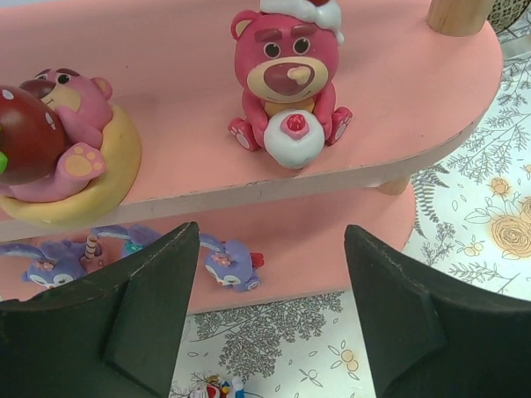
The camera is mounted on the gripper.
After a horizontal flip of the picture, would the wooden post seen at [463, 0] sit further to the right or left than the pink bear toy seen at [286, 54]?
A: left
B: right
A
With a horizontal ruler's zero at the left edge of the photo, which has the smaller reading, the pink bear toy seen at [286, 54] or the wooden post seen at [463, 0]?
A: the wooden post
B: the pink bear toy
B
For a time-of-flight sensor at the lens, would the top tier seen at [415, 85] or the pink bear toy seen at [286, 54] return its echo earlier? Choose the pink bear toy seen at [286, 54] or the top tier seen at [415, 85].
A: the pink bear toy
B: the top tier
A
